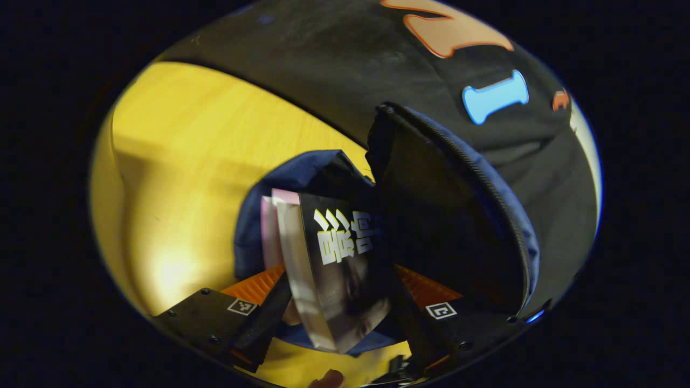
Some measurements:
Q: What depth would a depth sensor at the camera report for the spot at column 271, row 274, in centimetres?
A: 11.1 cm
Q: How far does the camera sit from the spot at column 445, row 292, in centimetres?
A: 8.0 cm
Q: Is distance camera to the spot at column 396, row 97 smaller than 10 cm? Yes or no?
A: No
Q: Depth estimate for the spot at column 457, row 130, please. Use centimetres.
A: 26.5 cm
